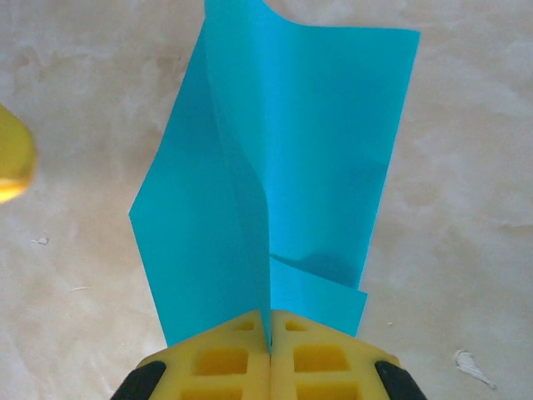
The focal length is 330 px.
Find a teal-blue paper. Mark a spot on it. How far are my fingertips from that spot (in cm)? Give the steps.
Where the fingertips would meet: pixel (268, 327), depth ≈ 9.3 cm
Teal-blue paper: pixel (263, 75), depth ≈ 13.5 cm
Forward = object depth - fingertip depth = 13.5 - 9.3 = 4.2 cm
Right of the fingertips ≈ -0.2 cm
Down from the fingertips ≈ -8.8 cm
Total distance = sqrt(forward^2 + right^2 + down^2) = sqrt(4.2^2 + (-0.2)^2 + (-8.8)^2) = 9.8 cm
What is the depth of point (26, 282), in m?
0.152
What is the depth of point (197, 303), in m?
0.124
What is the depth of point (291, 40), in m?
0.133
